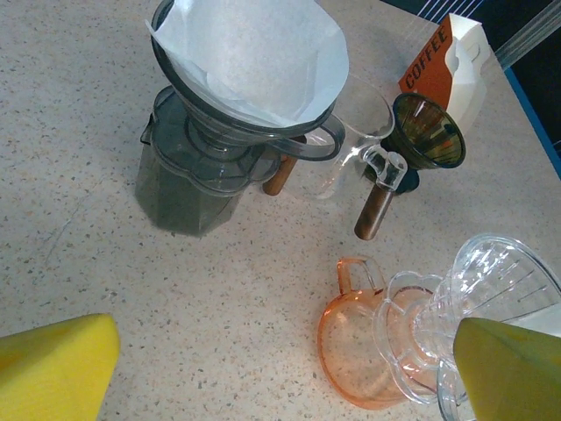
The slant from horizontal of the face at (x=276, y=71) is 64 deg.
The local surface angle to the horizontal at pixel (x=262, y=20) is 51 deg.
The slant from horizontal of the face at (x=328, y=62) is 55 deg.
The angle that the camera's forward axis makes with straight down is 35 deg.
